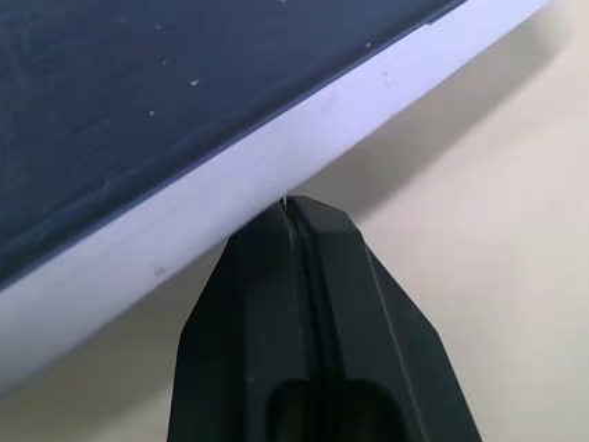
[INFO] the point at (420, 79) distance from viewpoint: 8.8 cm
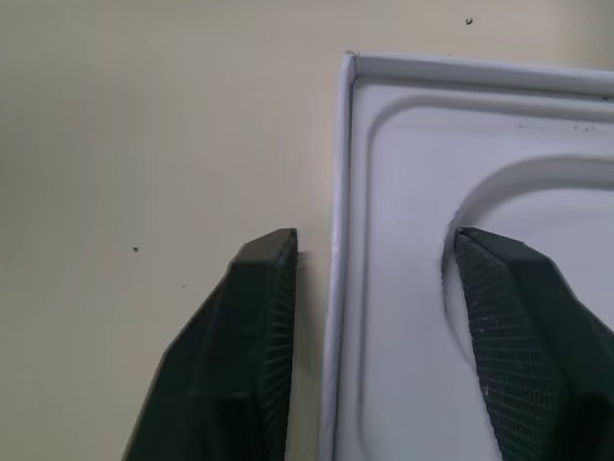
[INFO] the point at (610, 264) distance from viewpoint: 10.4 cm
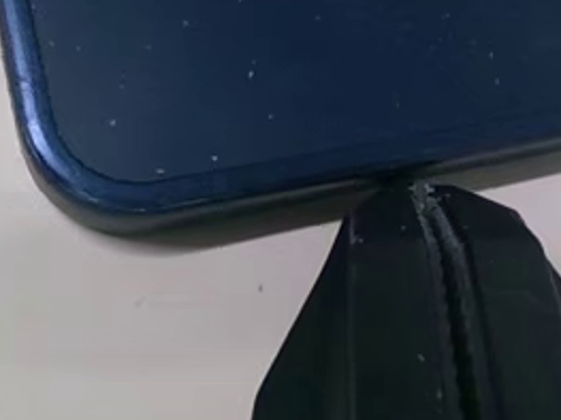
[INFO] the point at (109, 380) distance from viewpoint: 9.3 cm
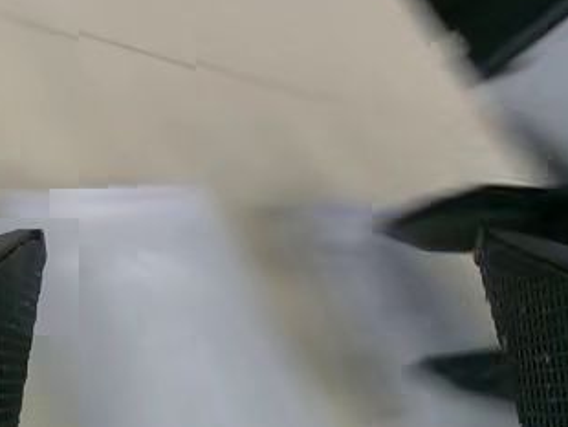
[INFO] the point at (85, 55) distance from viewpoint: 30.6 cm
